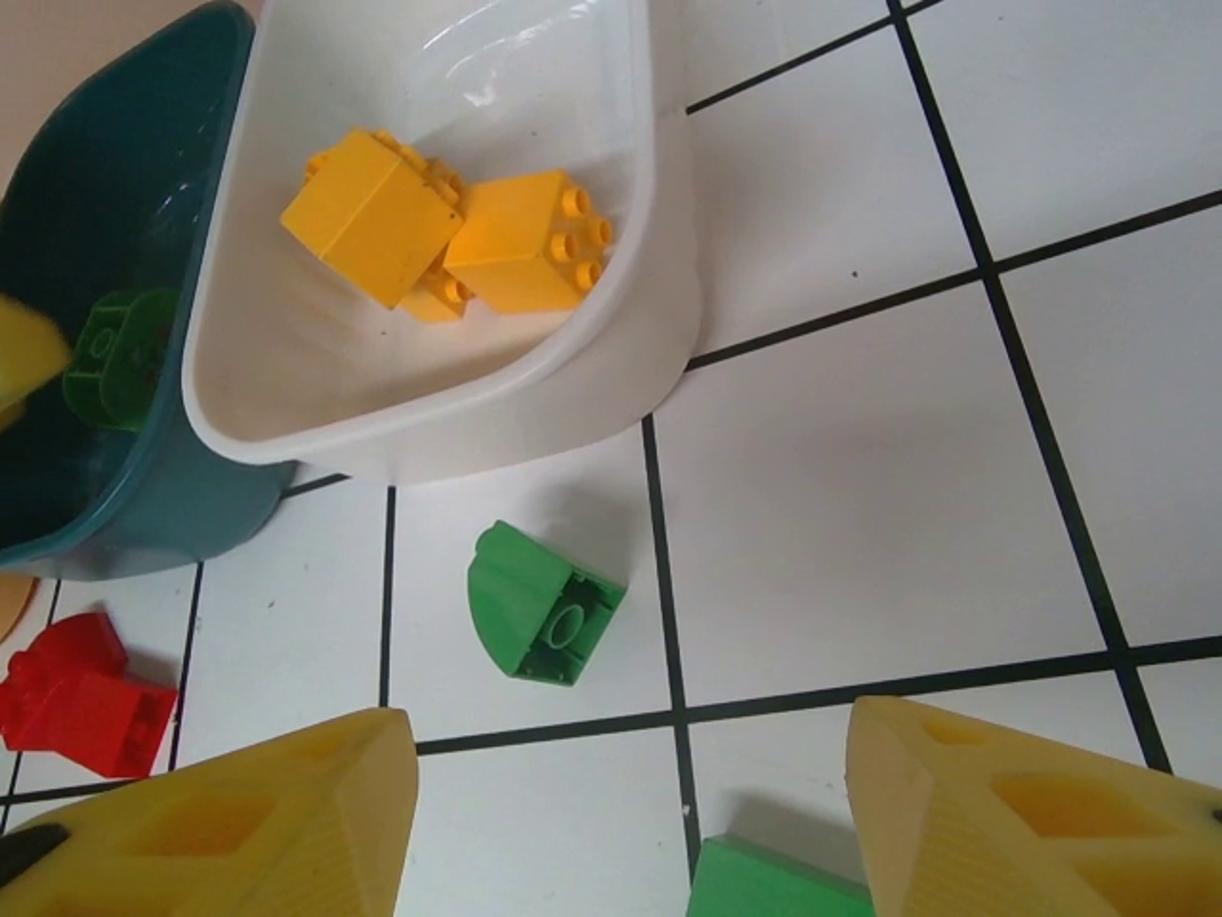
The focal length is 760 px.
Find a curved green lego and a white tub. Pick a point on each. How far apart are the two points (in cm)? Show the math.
Curved green lego: at (541, 602), depth ≈ 18.8 cm
White tub: at (650, 230), depth ≈ 17.0 cm
Difference in the image plane ≈ 9.1 cm
Depth difference = 18.8 - 17.0 = 1.8 cm
Distance = √(difference in the image plane² + depth difference²) = √(9.1² + 1.8²) = 9.3 cm
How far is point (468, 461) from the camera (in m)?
0.23
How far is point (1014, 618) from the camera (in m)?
0.17
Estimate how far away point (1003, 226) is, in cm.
19.8
